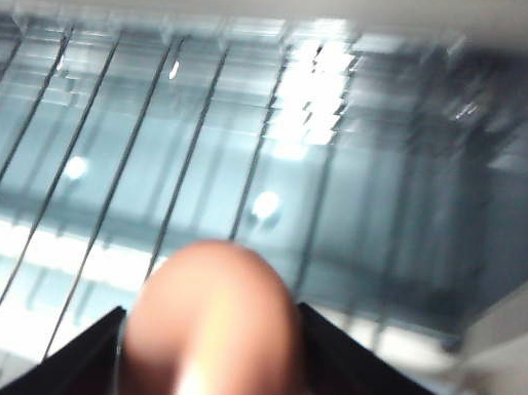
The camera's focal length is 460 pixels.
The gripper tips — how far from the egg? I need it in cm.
3.4 cm
